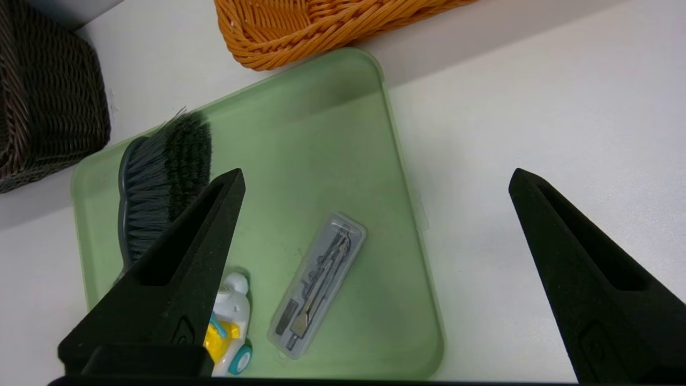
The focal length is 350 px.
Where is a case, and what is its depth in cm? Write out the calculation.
Location: (319, 284)
Opposite edges: (280, 351), (350, 219)
Apparent span = sqrt((350 - 280)^2 + (351 - 219)^2) = 149 px
Real span: about 12.6 cm
Depth = focal length * real span / apparent span = 350 * 12.6 / 149 = 29.6 cm
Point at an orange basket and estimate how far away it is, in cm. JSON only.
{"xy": [299, 32], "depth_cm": 21.0}
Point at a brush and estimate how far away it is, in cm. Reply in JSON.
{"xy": [161, 182], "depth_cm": 29.1}
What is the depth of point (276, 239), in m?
0.31
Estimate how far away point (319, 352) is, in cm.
29.2
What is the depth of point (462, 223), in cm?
25.6
